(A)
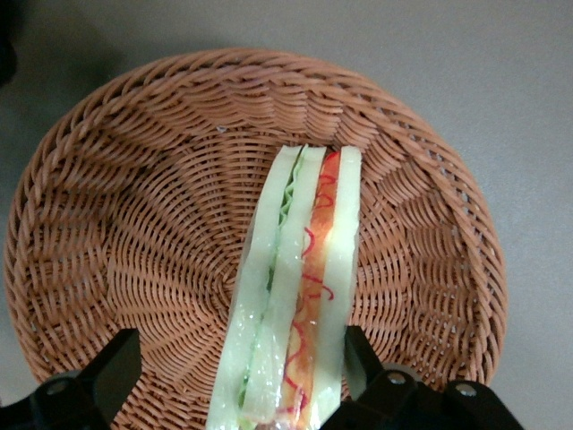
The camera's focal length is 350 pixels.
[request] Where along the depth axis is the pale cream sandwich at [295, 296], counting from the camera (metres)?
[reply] 0.153 meters
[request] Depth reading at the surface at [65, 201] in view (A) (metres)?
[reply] 0.208 meters
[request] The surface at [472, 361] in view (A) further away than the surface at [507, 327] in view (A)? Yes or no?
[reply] no
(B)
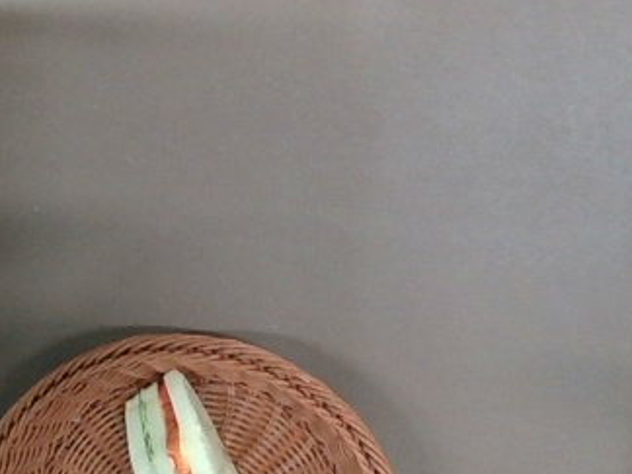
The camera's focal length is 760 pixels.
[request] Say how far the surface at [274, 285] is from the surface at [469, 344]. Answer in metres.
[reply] 0.142 meters
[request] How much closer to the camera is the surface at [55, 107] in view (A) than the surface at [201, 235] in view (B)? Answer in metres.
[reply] 0.284 meters
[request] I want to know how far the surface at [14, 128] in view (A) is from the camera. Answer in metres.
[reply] 0.242 meters
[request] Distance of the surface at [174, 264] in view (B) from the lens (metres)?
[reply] 0.521 meters
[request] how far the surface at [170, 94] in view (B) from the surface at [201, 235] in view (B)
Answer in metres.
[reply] 0.097 meters
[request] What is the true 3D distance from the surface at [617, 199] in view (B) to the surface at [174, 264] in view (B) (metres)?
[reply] 0.306 meters
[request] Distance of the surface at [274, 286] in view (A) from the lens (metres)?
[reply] 0.155 meters
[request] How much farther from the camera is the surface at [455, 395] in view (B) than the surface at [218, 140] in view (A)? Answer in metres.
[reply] 0.314 meters
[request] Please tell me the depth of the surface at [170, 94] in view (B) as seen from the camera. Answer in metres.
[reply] 0.511 meters
